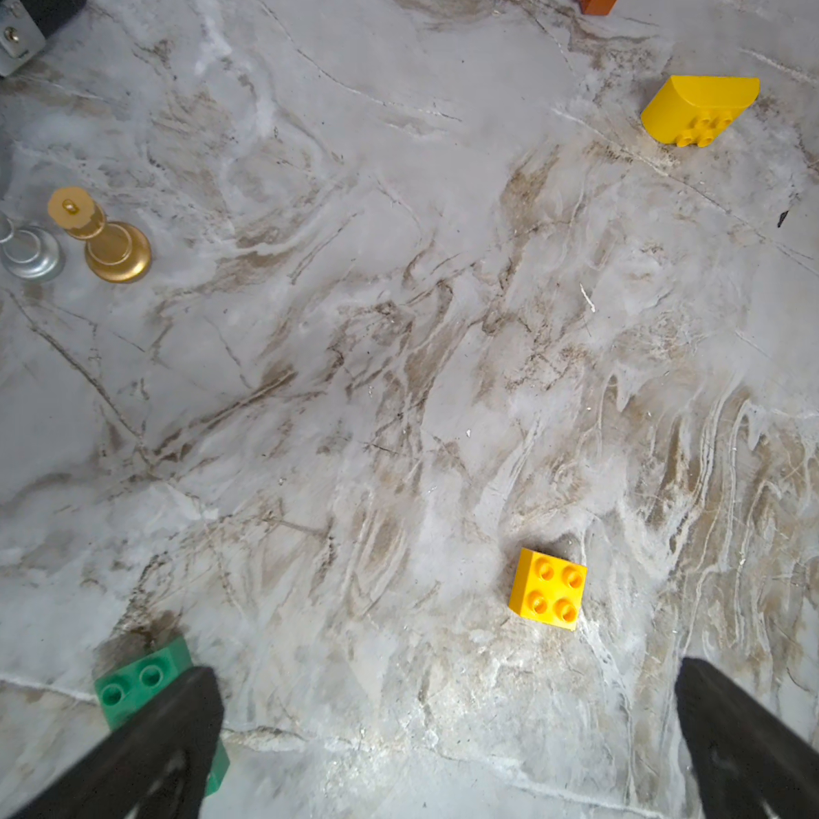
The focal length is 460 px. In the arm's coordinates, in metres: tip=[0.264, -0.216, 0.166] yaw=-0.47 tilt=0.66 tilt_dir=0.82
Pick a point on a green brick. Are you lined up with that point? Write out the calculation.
Green brick: at (137, 678)
Going straight down, the gripper lands at: (384, 574)
Gap right in the image: about -0.108 m
Gap up in the image: about -0.035 m
Image right, in the arm's axes = (cos(yaw), sin(yaw)) = (cos(-0.47), sin(-0.47)) = (0.892, -0.453)
Image up, in the arm's axes = (-sin(yaw), cos(yaw)) = (0.453, 0.892)
Move = gap right * image right + gap up * image up = -0.108 * (0.892, -0.453) + (-0.035) * (0.453, 0.892) = (-0.112, 0.018) m
Goal = tip + move = (0.264, -0.216) + (-0.112, 0.018) = (0.152, -0.198) m
Distance to move = sqrt((-0.112)^2 + 0.018^2) = 0.113 m
Lined up (within 0.02 m)? 0.113 >= 0.02, so no
